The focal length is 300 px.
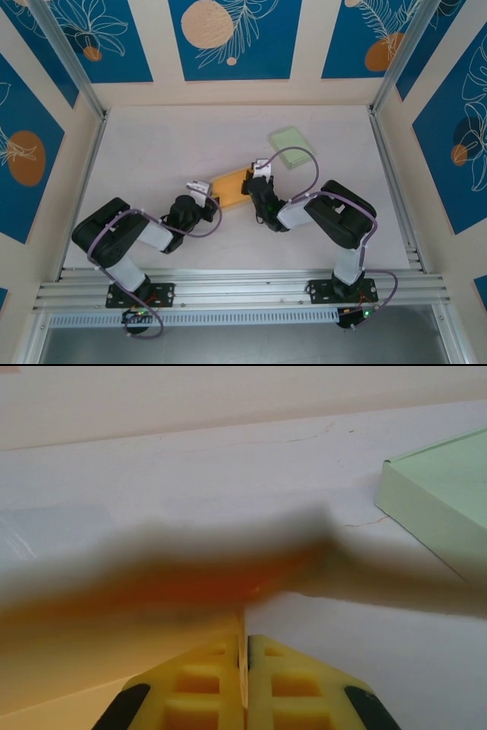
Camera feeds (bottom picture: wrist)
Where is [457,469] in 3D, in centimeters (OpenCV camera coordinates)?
(15.0, -5.5, 20.7)

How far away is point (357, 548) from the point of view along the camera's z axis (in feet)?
0.74

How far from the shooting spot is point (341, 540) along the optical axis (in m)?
0.23

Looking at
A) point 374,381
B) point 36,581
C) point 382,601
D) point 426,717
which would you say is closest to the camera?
point 426,717

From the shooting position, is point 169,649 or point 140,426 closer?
point 169,649

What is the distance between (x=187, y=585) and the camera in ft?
0.76

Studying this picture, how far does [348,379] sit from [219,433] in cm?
18.1

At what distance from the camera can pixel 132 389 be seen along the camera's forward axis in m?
0.43

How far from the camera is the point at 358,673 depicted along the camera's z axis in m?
0.16

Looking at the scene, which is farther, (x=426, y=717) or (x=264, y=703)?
(x=426, y=717)

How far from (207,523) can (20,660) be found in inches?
6.69

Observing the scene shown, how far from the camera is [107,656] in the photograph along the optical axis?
7.58 inches

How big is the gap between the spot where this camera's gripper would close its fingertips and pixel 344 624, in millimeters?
109

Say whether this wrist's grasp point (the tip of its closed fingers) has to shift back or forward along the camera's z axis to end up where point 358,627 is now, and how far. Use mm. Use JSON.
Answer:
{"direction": "forward", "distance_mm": 86}

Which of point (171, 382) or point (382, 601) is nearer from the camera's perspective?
point (382, 601)

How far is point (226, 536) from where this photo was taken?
0.26m

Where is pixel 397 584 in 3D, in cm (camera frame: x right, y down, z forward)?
(10.3, 2.4, 19.7)

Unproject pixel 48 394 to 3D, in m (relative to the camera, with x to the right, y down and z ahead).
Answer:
(-0.293, -0.234, 0.450)

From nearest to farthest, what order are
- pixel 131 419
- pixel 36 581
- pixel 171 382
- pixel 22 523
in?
pixel 36 581 < pixel 22 523 < pixel 171 382 < pixel 131 419

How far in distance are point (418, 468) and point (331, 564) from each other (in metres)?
0.10

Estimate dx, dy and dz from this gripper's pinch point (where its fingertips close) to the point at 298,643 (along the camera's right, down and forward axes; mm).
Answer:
(33, 24, 85)

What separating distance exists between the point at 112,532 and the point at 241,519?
0.427 feet

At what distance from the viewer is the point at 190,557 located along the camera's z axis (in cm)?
25.0

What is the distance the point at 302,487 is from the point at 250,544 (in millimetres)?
89

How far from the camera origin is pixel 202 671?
71mm

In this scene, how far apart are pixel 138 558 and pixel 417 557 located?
22.0cm

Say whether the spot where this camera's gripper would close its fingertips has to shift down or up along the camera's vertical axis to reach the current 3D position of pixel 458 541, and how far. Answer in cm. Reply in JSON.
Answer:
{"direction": "up", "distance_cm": 3.8}
